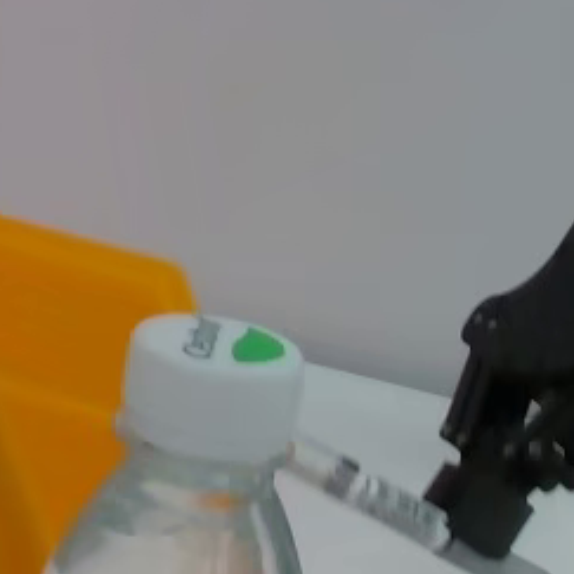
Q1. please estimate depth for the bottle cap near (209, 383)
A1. Approximately 24.0 cm.

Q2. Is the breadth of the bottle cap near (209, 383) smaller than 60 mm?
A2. Yep.

